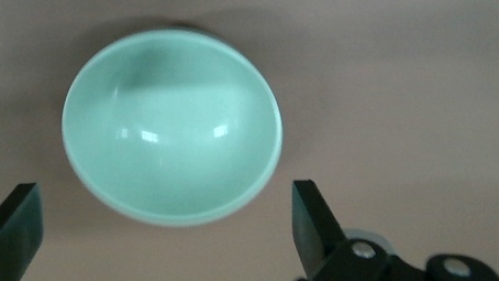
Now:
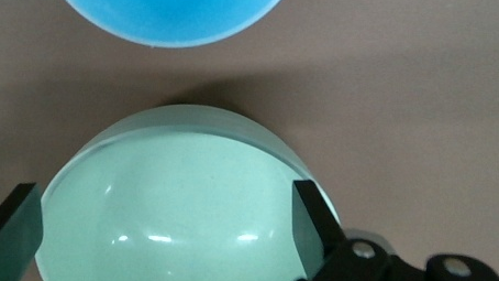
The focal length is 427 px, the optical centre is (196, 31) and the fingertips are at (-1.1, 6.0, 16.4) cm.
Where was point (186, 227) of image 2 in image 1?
[172, 123]
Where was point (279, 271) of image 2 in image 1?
[244, 160]
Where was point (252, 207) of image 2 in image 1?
[221, 105]
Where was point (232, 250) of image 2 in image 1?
[209, 141]
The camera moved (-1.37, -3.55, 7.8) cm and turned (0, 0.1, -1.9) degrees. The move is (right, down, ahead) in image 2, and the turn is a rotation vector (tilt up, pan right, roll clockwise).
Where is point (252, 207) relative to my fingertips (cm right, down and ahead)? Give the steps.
Match in image 1: (221, 105)
Lens distortion: small
With the camera's turn undone = (221, 105) rotated by (0, -0.1, 1.9) degrees = (218, 106)
Parallax in y = 106 − 207 = -101 px
Pixels from centre = 106 − 31 = 75 px
Depth = (focal length × move down − pixels from centre × move ahead) ÷ parallax = (427 × (-3.55) − 75 × 7.8) ÷ (-101) = (-1515.85 − 585) ÷ (-101) = -2100.85 ÷ (-101) = 20.8 cm
Right of the camera = (x − centre x) × depth ÷ focal length = (252 − 196) × 20.8 ÷ 427 = 2.7 cm
Down from the camera = (y − centre y) × depth ÷ focal length = (207 − 31) × 20.8 ÷ 427 = 8.6 cm
Offset = (right, down, depth) − fingertips = (2.7, 8.6, 20.8) − (-1.1, 6.0, 16.4) = (3.8, 2.6, 4.4) cm
Would closing now pinch that exact spot? no
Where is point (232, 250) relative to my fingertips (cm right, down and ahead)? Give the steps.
Match in image 1: (209, 141)
Lens distortion: small
With the camera's turn undone = (209, 141) rotated by (0, -0.1, 1.9) degrees = (205, 141)
Parallax in y = 141 − 250 = -109 px
Pixels from centre = 141 − 31 = 110 px
Depth = (focal length × move down − pixels from centre × move ahead) ÷ parallax = (427 × (-3.55) − 110 × 7.8) ÷ (-109) = (-1515.85 − 858) ÷ (-109) = -2373.85 ÷ (-109) = 21.8 cm
Right of the camera = (x − centre x) × depth ÷ focal length = (232 − 196) × 21.8 ÷ 427 = 1.8 cm
Down from the camera = (y − centre y) × depth ÷ focal length = (250 − 31) × 21.8 ÷ 427 = 11.2 cm
Offset = (right, down, depth) − fingertips = (1.8, 11.2, 21.8) − (-1.1, 6.0, 16.4) = (2.9, 5.2, 5.4) cm
Would closing now pinch that exact spot? no
